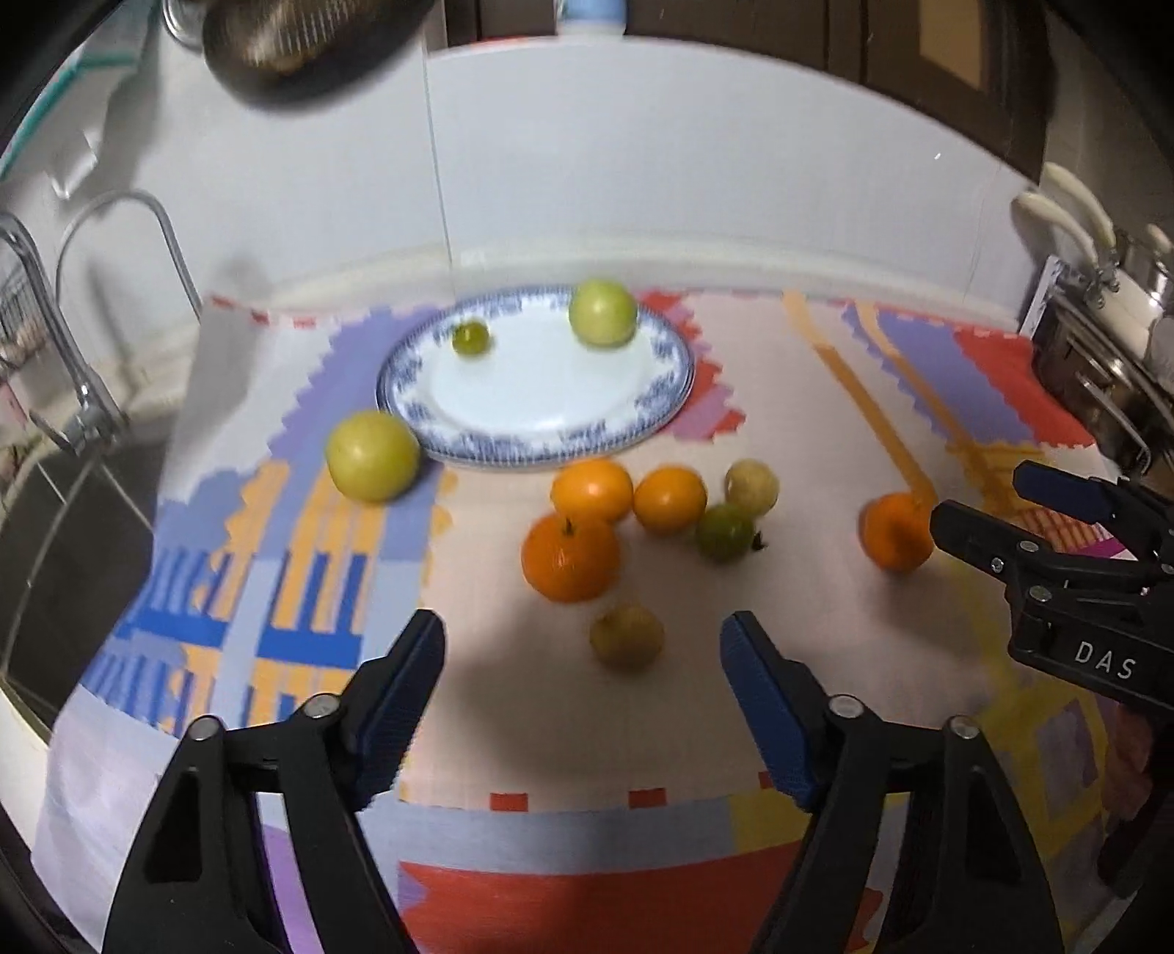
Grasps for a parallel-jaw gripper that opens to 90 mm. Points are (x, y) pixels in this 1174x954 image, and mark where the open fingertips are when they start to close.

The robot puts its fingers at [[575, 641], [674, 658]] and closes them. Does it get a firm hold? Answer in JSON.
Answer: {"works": true}

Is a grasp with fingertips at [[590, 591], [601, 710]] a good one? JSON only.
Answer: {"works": false, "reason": "blocked"}

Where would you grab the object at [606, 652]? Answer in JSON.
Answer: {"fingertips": [[556, 668], [688, 616]]}

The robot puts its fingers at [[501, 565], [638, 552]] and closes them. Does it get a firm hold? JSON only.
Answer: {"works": true}

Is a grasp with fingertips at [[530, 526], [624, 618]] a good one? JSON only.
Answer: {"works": true}

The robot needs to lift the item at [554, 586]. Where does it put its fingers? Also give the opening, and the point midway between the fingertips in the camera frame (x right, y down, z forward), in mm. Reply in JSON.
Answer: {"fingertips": [[491, 573], [652, 575]], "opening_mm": 69, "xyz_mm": [-5, 33, 189]}

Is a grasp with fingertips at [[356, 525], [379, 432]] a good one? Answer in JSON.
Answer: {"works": true}

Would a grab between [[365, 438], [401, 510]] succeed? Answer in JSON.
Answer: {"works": true}

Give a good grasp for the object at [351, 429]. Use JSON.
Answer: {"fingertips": [[315, 488], [453, 450]]}

